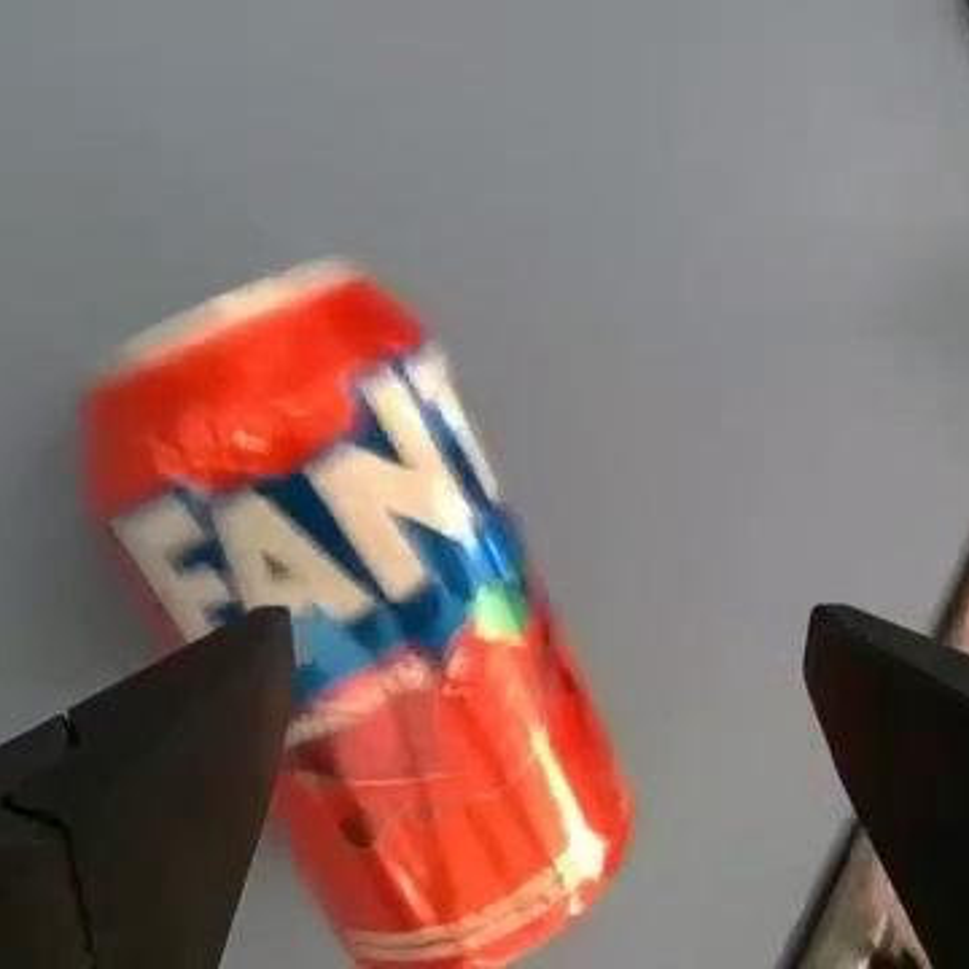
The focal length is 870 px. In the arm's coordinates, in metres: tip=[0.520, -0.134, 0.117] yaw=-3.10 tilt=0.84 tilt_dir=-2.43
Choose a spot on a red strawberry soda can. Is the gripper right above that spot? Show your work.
Red strawberry soda can: at (292, 485)
Where the gripper would land: (359, 640)
Error right in the image ~ -0.012 m
Error up in the image ~ 0.025 m
Image right, in the arm's axes = (cos(yaw), sin(yaw)) = (cos(-3.10), sin(-3.10)) = (-0.999, -0.042)
Image up, in the arm's axes = (-sin(yaw), cos(yaw)) = (0.042, -0.999)
Move = error right * image right + error up * image up = -0.012 * (-0.999, -0.042) + 0.025 * (0.042, -0.999) = (0.013, -0.024) m
New position = tip + move = (0.520, -0.134) + (0.013, -0.024) = (0.533, -0.158) m
Distance to move = sqrt(0.013**2 + (-0.024)**2) = 0.027 m
Lined up (within 0.02 m)? 0.027 >= 0.02, so no
